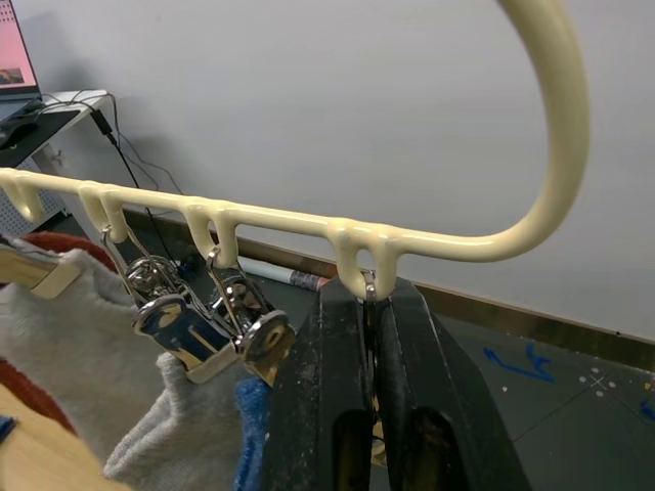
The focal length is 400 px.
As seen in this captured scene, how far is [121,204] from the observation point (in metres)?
0.105

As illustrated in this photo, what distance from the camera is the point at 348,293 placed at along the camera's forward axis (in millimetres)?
84

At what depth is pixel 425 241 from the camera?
0.075 meters

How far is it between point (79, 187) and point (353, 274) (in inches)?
3.05

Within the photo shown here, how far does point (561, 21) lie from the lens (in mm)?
61

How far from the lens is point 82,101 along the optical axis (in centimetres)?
95.6

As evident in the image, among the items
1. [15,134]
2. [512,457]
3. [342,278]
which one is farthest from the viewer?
[15,134]

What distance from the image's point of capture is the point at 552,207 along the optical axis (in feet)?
0.228

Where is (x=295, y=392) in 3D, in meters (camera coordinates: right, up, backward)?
(-0.005, -0.023, -0.062)

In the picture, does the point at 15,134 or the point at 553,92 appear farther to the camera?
the point at 15,134

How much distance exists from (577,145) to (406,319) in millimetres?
42

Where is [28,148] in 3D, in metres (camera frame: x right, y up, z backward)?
(-0.663, 0.208, -0.871)

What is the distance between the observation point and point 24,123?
0.910 m

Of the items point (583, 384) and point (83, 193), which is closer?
point (83, 193)

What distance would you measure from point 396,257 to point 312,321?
0.020m

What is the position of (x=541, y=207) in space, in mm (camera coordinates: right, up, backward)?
(37, 6, -70)

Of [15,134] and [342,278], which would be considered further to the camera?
[15,134]

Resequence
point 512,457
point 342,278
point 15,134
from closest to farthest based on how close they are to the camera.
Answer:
1. point 512,457
2. point 342,278
3. point 15,134

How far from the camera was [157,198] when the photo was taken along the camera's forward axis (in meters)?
0.099

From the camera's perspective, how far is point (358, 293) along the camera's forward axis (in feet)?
0.270

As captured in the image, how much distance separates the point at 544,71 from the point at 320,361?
5.9cm

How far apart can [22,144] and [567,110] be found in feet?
3.647
